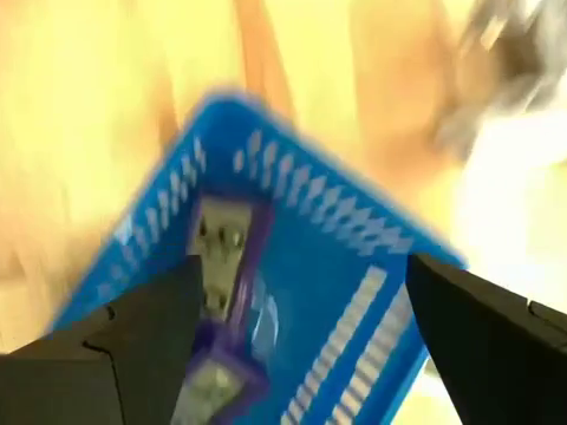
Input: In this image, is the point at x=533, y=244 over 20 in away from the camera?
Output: Nope.
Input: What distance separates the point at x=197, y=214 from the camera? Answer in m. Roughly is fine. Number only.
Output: 0.17
